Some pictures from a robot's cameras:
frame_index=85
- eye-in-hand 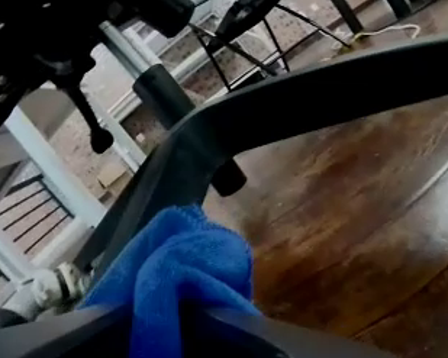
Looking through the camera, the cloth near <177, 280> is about 85 mm away.
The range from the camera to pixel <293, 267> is 206 mm.
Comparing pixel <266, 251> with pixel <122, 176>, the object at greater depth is pixel <122, 176>.
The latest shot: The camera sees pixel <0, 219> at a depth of 1583 mm.
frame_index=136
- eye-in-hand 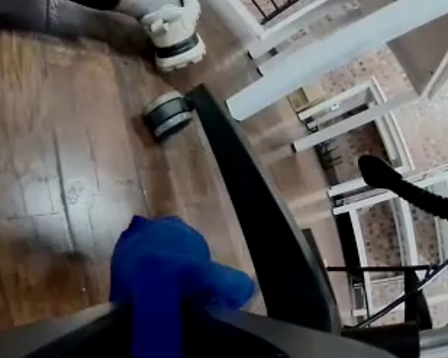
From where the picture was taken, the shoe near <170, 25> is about 313 mm away.
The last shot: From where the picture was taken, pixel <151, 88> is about 347 mm away.
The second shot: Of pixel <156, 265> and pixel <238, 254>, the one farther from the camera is pixel <238, 254>.
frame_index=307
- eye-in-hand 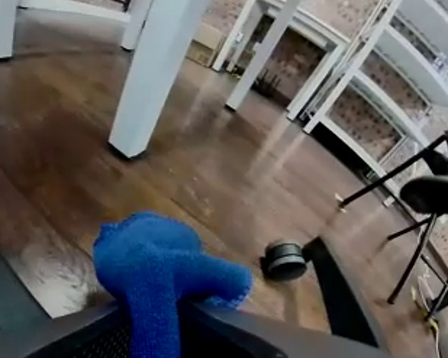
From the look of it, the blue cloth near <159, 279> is 82 mm from the camera.
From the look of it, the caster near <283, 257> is 323 mm from the camera.
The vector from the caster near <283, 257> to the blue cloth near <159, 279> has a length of 278 mm.
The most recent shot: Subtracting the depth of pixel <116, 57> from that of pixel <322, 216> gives -119 mm.
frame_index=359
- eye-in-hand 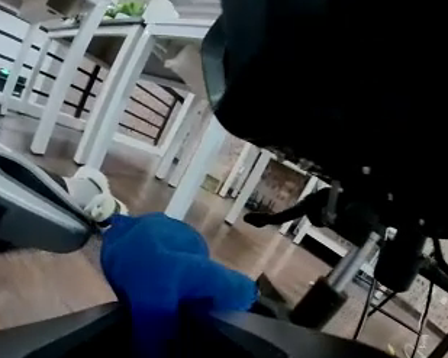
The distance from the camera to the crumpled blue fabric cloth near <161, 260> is 90 mm.
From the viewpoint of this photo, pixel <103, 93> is 884 mm away.
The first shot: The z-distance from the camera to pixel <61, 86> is 222 mm.
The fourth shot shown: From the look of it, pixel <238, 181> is 2856 mm from the camera.
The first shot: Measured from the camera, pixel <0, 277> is 1233 mm away.
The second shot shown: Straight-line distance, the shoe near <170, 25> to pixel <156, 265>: 371 mm.
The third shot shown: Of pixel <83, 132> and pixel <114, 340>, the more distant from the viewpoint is pixel <83, 132>.
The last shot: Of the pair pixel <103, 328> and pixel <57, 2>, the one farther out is pixel <57, 2>.
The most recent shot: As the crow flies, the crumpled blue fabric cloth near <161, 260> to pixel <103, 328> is 38 mm.
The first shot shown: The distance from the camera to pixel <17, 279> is 618 mm.
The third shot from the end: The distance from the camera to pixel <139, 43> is 373 mm.
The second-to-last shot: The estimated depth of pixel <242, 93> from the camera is 955 mm.
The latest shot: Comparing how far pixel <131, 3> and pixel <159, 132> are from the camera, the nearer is pixel <131, 3>.
